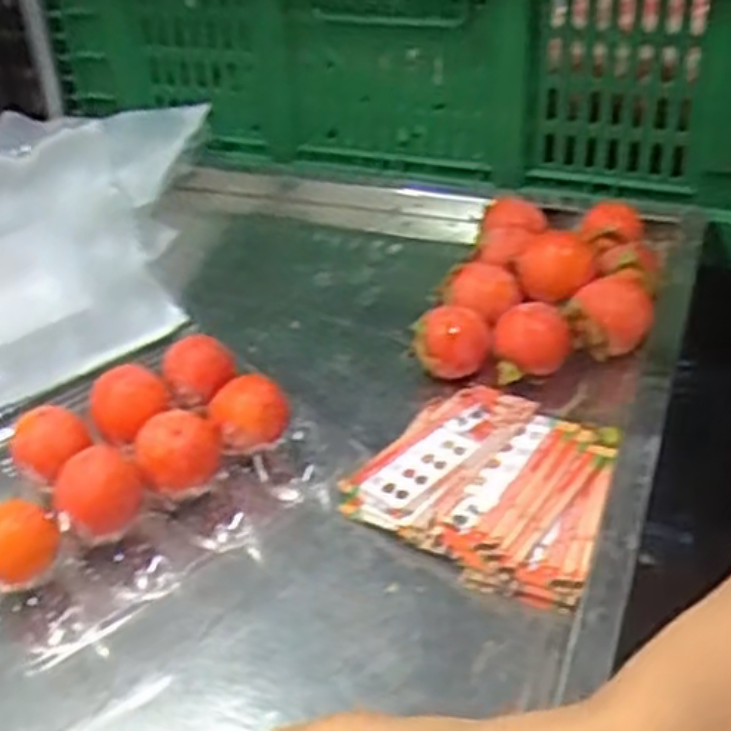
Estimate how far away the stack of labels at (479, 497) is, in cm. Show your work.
Opposite edges: (338, 485), (589, 568)
Physical size ≈ 13.5 cm
Size in pixels = √((589 − 338)² + (568 − 485)²) = 264 px
Focal length ≈ 1000 px
Depth = focal length × physical size / size in pixels = 1000 × 13.5 / 264 = 51.1 cm
